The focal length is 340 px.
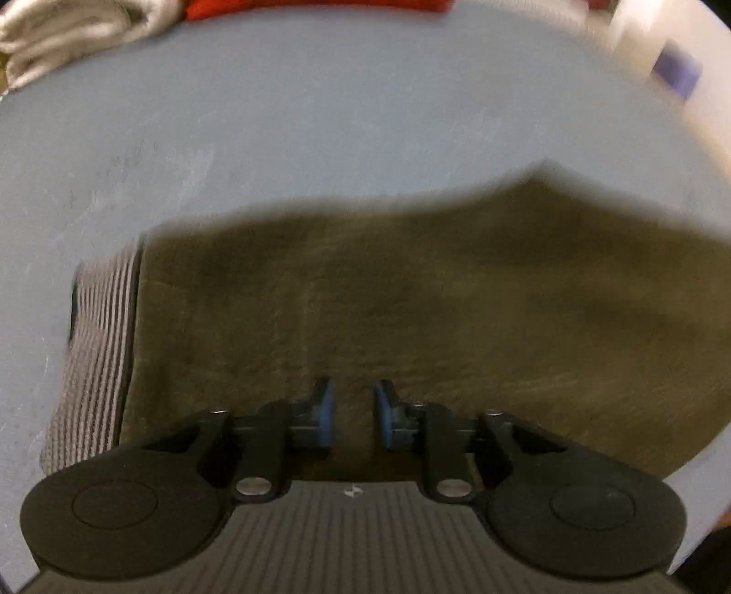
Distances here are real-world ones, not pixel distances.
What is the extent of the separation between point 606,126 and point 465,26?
0.386 metres

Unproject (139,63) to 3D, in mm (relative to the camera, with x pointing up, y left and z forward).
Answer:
(409, 366, 369)

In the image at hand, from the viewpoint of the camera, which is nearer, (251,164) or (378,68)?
(251,164)

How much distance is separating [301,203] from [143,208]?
13.2 centimetres

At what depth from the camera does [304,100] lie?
1.008 feet

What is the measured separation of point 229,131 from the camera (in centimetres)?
27.5

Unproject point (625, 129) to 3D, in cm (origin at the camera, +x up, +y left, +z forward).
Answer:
(31.8, -47.6, 40.3)

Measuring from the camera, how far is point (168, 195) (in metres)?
0.235

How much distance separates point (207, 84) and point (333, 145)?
0.700 feet

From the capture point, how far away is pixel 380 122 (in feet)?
0.977

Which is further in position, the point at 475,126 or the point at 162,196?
the point at 475,126

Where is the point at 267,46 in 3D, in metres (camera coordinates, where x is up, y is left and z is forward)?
(0.389, 0.135, 0.385)

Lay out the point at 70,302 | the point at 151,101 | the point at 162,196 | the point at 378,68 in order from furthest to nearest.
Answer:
the point at 378,68 > the point at 151,101 > the point at 162,196 > the point at 70,302

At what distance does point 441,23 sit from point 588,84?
1.117ft

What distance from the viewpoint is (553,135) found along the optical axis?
337mm

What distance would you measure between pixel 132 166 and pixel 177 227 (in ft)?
0.367

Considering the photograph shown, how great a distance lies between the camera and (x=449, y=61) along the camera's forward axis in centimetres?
40.2

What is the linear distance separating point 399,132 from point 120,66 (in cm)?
53.3

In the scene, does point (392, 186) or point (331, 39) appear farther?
point (331, 39)

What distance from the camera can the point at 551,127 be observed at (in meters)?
0.346

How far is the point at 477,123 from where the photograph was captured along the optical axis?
32.1cm

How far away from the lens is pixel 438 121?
31.1 cm

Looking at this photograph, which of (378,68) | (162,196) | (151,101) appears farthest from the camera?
(378,68)
